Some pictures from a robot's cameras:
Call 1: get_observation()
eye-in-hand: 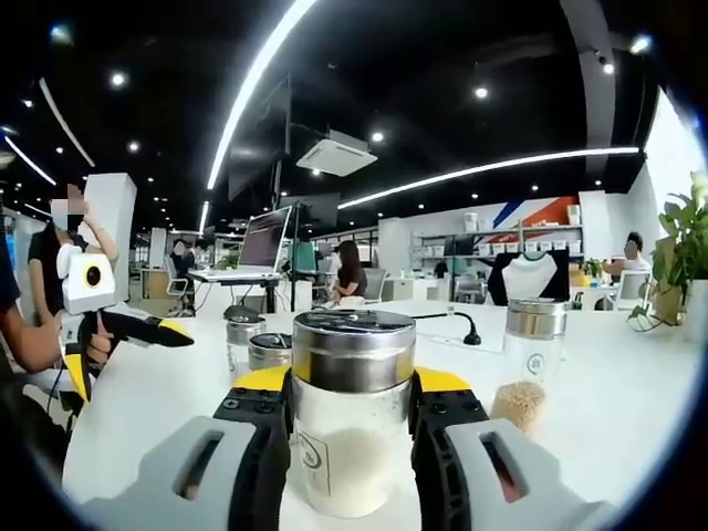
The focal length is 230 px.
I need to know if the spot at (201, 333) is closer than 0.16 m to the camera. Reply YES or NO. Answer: NO.
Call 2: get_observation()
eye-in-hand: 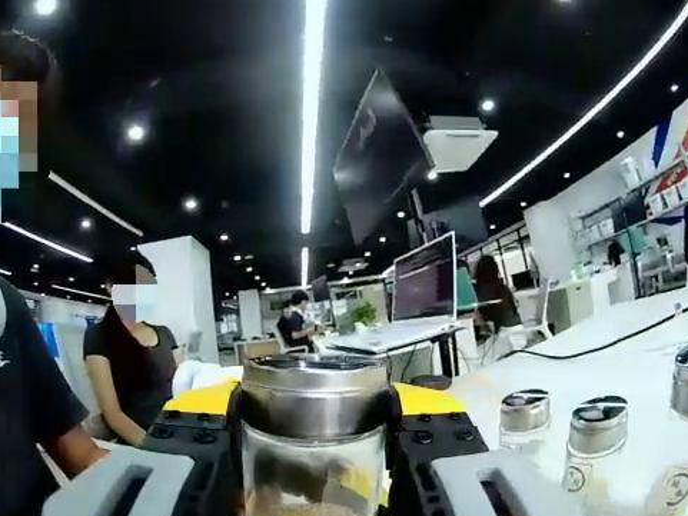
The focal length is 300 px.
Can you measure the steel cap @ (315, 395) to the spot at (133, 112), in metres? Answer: 3.31 m.
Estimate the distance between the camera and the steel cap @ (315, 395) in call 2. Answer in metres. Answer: 0.08 m.
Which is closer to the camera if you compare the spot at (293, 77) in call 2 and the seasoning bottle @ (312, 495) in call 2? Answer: The seasoning bottle @ (312, 495) in call 2.
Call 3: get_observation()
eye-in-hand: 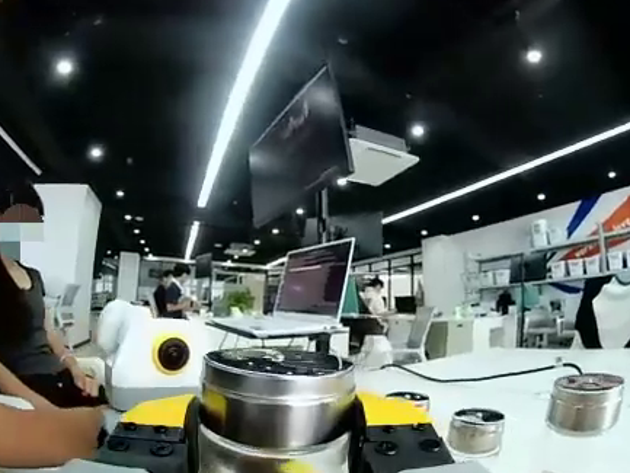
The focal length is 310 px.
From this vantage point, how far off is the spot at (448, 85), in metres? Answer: 2.65 m.
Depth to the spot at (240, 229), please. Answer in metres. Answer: 6.01 m.
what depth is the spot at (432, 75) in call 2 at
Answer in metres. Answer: 2.52 m.
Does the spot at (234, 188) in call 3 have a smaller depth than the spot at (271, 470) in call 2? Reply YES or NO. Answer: NO.
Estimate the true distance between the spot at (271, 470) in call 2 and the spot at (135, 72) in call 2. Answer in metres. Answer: 2.96 m.
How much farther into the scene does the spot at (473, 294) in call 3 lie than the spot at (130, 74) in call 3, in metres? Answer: 2.50 m.
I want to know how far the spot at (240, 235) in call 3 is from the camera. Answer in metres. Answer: 6.14 m.
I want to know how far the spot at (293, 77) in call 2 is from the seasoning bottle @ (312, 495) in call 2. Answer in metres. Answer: 2.90 m.
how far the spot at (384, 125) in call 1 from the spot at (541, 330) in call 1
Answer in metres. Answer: 3.49 m.
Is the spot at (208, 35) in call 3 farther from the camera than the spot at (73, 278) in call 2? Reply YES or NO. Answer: NO.
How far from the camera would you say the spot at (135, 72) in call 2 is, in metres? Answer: 1.77 m.
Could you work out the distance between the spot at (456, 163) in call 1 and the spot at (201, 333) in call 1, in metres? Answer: 4.43 m.
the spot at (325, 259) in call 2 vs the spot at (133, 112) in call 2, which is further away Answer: The spot at (325, 259) in call 2.
